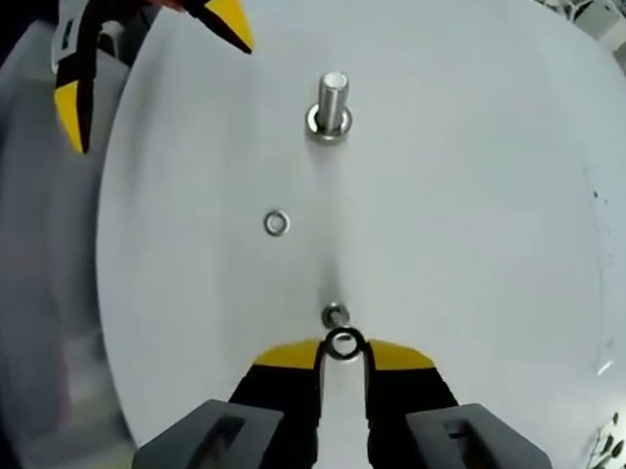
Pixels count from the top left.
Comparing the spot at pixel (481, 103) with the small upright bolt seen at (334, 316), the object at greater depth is the spot at pixel (481, 103).
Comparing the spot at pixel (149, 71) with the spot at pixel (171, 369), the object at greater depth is the spot at pixel (149, 71).
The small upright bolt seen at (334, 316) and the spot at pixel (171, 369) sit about one hundred forty-seven millimetres from each other.
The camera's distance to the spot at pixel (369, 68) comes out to two hundred twenty-six millimetres.
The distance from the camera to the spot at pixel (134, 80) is two hundred twenty-seven millimetres.
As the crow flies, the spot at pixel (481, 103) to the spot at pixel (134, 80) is three hundred eighty-eight millimetres.
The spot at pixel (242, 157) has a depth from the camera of two hundred twelve millimetres.
